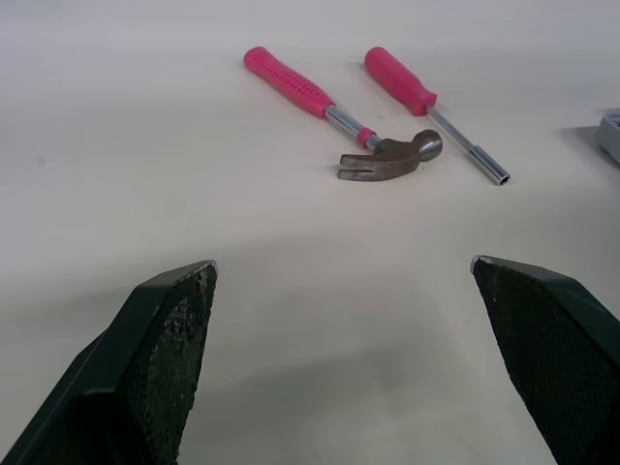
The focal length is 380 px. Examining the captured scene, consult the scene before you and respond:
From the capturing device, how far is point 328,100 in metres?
0.26

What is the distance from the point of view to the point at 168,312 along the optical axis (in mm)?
70

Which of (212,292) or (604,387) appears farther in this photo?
(212,292)

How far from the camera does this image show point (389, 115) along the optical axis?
285 mm

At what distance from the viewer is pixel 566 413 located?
2.65 inches

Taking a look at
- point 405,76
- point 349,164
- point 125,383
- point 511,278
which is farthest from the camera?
point 405,76

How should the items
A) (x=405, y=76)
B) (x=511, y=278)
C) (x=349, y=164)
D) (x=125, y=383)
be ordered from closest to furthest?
(x=125, y=383) < (x=511, y=278) < (x=349, y=164) < (x=405, y=76)

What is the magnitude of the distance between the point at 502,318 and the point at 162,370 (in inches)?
2.96

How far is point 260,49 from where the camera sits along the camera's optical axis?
0.29m

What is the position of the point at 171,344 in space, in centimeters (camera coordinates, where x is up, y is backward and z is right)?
(-2.1, -7.1, -2.7)

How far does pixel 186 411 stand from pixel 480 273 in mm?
80

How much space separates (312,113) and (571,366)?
0.23 meters

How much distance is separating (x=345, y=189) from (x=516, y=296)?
5.87 inches

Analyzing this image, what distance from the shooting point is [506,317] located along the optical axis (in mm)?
88

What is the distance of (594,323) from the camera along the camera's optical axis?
2.52 inches

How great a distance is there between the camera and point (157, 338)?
0.07 m

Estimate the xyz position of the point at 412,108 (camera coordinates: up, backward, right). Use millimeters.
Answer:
(93, -289, 75)

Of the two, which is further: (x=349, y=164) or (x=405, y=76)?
(x=405, y=76)

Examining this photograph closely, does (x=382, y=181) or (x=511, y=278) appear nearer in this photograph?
(x=511, y=278)

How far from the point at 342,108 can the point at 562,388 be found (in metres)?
0.25

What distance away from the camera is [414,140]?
0.24 m

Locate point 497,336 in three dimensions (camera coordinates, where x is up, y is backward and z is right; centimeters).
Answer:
(-2.6, -9.3, 4.5)
